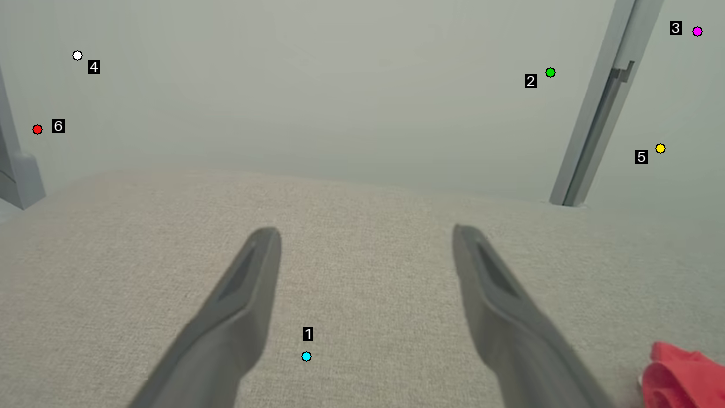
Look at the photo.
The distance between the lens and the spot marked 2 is 673 millimetres.
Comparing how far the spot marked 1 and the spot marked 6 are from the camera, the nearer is the spot marked 1.
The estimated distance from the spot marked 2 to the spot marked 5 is 257 millimetres.
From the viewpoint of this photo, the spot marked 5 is 739 millimetres away.
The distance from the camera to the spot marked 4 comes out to 659 millimetres.
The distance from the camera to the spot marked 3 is 639 millimetres.
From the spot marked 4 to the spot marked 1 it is 651 millimetres.
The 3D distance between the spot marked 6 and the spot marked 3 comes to 1077 millimetres.
